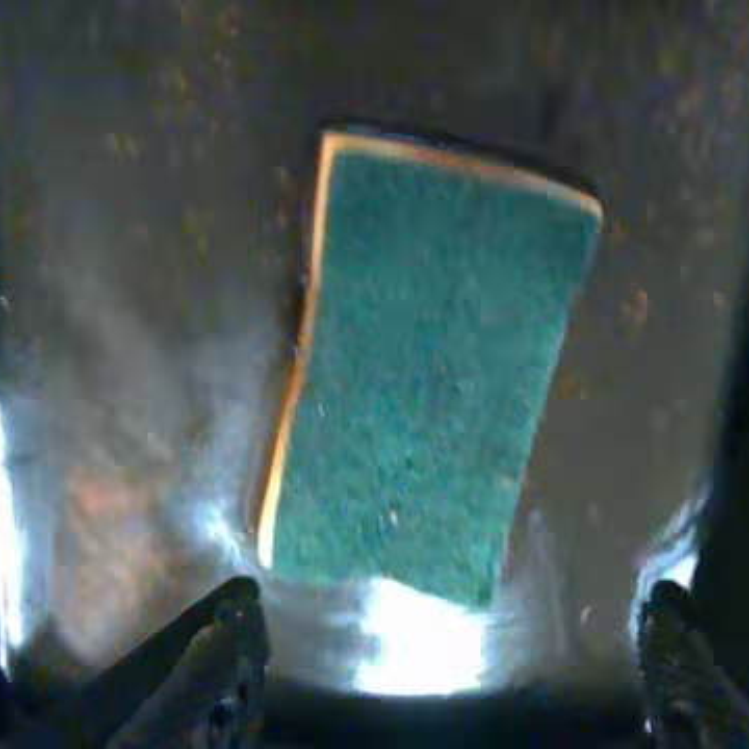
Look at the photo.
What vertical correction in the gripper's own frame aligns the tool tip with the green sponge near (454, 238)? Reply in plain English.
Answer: The up/down move of the end effector in its own frame that lines it up with the green sponge near (454, 238) is 4 centimetres up.
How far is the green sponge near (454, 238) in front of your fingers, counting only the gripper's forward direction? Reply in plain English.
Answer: Along the gripper's pointing direction, the green sponge near (454, 238) lies ahead of the fingertips by 5 centimetres.
